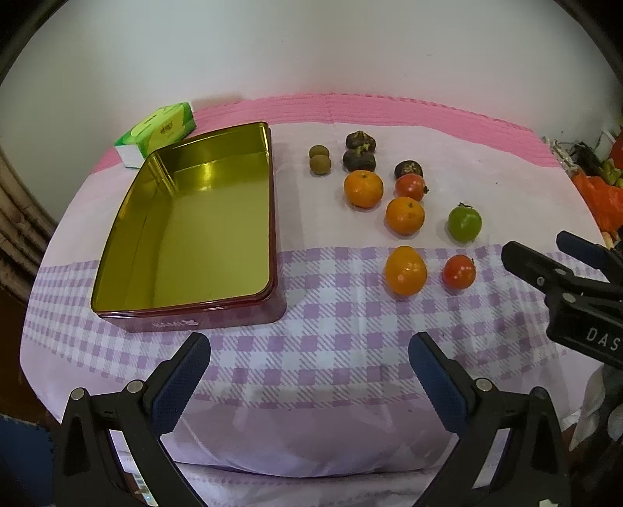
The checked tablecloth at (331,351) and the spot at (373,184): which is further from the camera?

The spot at (373,184).

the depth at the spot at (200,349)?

9.5 cm.

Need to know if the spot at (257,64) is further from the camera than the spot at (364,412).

Yes.

